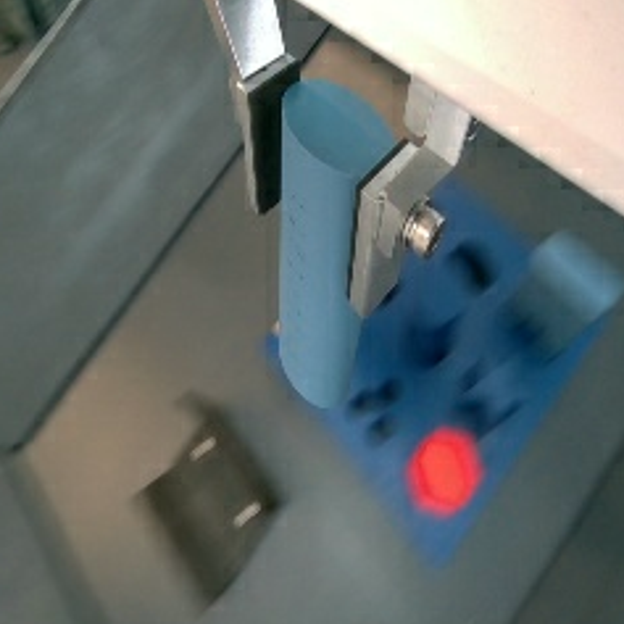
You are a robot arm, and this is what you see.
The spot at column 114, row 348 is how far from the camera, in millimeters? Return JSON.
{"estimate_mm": 526}
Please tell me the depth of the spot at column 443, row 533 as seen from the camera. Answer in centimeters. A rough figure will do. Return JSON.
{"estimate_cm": 36}
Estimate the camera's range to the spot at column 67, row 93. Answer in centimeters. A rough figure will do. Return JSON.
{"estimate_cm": 47}
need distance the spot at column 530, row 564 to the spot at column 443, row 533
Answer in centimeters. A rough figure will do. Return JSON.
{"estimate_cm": 10}
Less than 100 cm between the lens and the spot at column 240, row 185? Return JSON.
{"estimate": true}
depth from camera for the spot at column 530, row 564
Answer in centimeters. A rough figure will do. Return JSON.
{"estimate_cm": 38}
